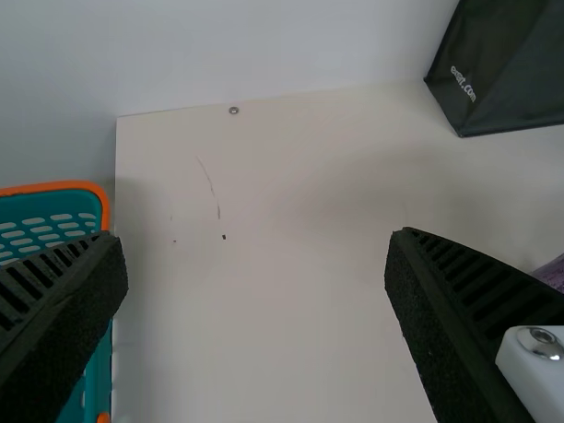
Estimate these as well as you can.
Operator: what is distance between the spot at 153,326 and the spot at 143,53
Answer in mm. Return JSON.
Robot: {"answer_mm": 325}
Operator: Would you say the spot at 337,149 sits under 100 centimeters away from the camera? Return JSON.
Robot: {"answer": true}
